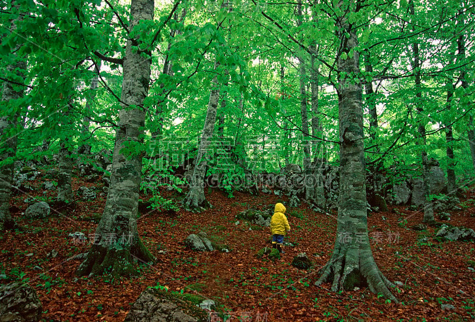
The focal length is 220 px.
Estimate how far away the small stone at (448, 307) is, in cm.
410.5
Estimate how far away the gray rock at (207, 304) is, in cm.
376.4
